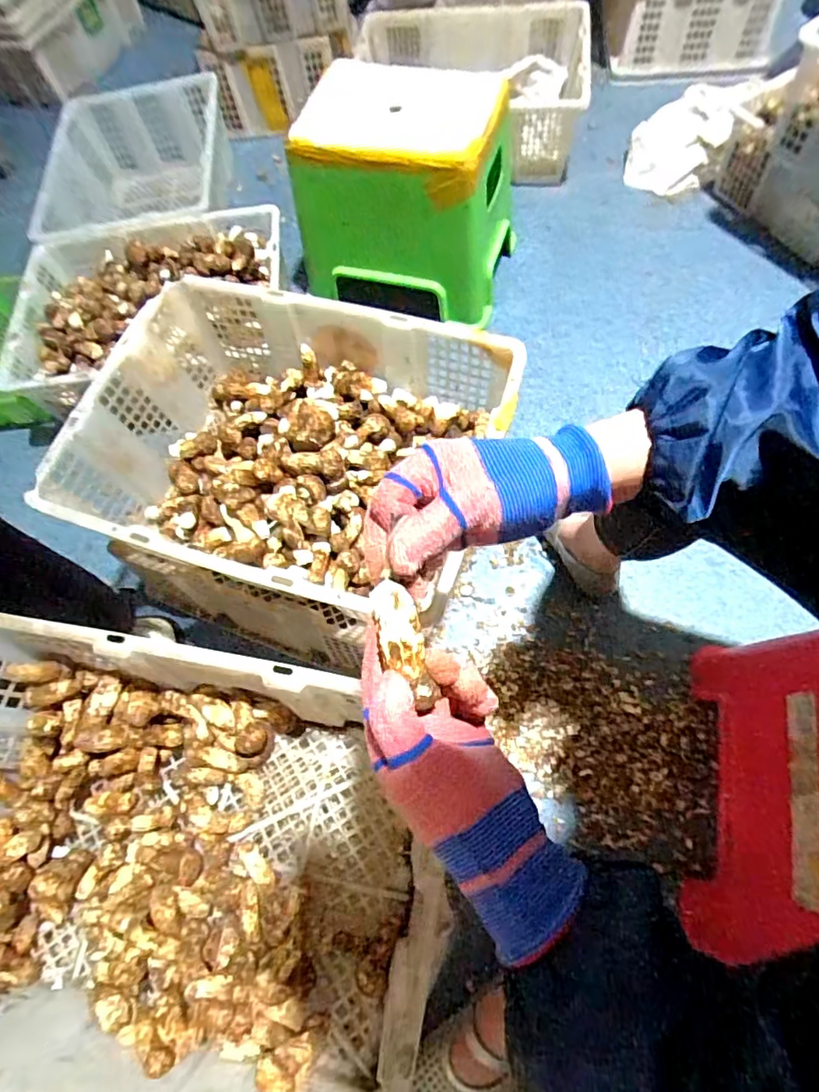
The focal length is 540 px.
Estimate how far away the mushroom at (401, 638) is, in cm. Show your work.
Opposite edges: (385, 578), (423, 714)
True size ≈ 7.5 cm
Apparent size = √((423 - 385)² + (714 - 578)²) = 141 px
Distance = focal length · true size / apparent size = 540 · 7.5 / 141 = 28.7 cm
